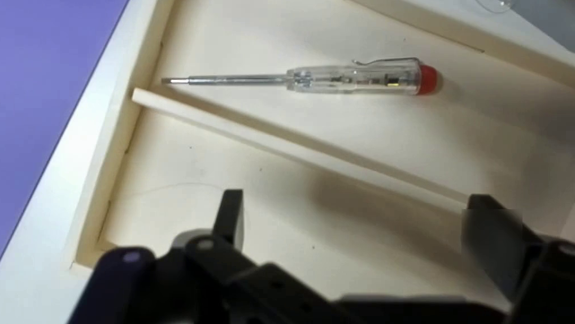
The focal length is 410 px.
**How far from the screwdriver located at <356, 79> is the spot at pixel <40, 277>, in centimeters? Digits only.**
20.0

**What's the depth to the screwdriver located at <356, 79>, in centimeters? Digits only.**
21.3

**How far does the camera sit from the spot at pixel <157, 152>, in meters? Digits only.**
0.220

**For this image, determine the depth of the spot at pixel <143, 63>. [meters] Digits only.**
0.200

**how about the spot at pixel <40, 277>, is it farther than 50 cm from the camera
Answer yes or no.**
no

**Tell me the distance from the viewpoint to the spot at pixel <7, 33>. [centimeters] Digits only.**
20.9

